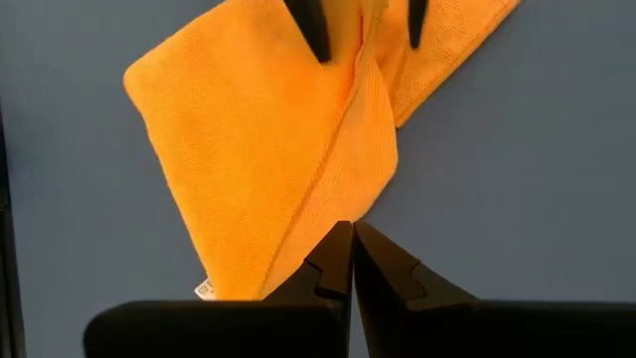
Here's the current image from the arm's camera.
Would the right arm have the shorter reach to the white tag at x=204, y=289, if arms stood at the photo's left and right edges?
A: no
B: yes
A
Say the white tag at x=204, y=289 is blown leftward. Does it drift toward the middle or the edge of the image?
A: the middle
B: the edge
B
